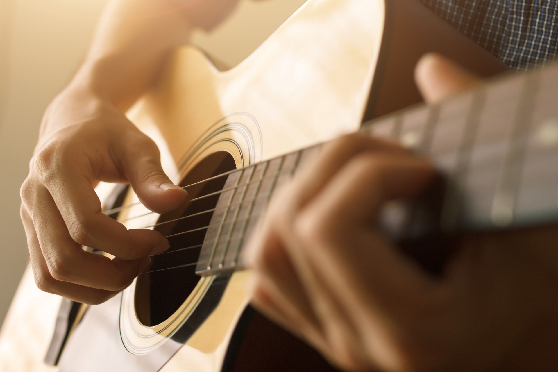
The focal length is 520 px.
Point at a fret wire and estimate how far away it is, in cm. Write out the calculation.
Position in the image: (514, 156)
Edge pixels: (499, 225), (532, 73)
Size in pixels = sqrt((532 - 499)^2 + (225 - 73)^2) = 156 px
Physical size ≈ 4.8 cm
Depth = focal length * physical size / size in pixels = 520 * 4.8 / 156 = 16.0 cm
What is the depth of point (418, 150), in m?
0.180
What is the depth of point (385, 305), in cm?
16.0
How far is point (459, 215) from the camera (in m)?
0.164
